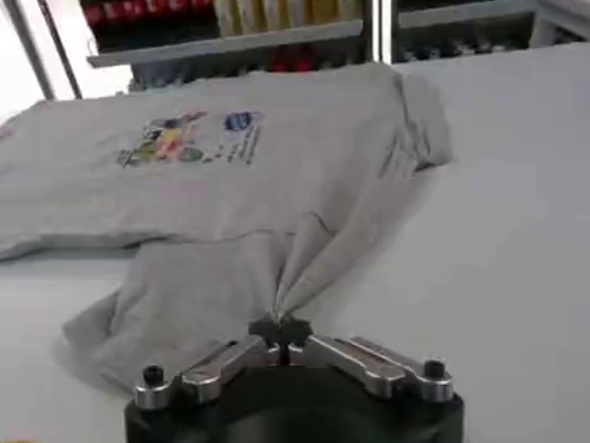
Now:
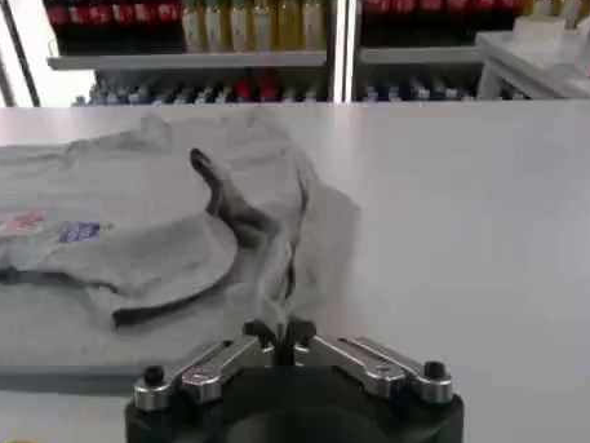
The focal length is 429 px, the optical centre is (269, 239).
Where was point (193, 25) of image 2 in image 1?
[225, 8]
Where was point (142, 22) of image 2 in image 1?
[175, 11]
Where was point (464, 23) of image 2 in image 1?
out of view
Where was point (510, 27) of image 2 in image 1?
out of view
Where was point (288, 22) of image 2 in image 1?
out of view
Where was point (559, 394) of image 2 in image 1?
out of view
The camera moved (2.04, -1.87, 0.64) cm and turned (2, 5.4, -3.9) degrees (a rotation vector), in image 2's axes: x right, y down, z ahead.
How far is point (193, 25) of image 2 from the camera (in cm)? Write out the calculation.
Same point in image 1: (225, 8)
Lens distortion: small
With the camera's turn undone = (225, 8) rotated by (-2, -5.4, 3.9) degrees = (200, 20)
Parallax in x = 200 - 193 = 7 px, too small to triangulate
Depth ≈ 126.8 cm
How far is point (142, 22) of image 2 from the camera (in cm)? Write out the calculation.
Same point in image 1: (175, 11)
Lens distortion: small
With the camera's turn undone = (175, 11) rotated by (-2, -5.4, 3.9) degrees = (149, 18)
Parallax in x = 149 - 142 = 7 px, too small to triangulate
Depth ≈ 128.6 cm
